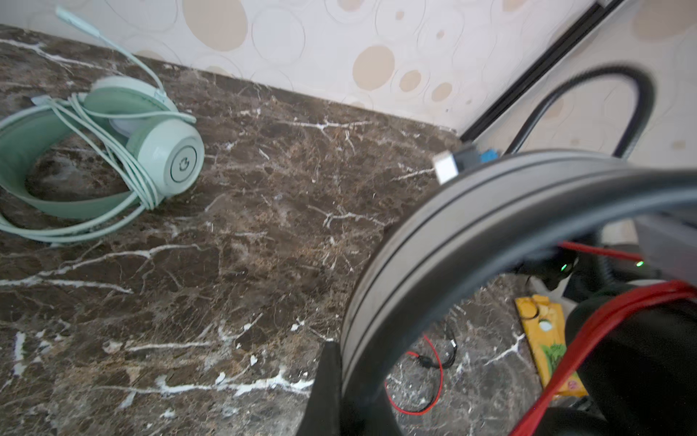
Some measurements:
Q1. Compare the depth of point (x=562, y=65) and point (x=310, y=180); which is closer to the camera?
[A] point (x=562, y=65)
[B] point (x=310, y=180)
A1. B

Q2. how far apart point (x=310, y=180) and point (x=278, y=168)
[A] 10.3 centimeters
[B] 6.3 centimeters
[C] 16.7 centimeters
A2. B

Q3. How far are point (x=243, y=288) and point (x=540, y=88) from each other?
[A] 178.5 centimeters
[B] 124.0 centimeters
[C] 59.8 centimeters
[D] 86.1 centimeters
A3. D

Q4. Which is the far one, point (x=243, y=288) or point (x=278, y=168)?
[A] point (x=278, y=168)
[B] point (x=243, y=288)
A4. A

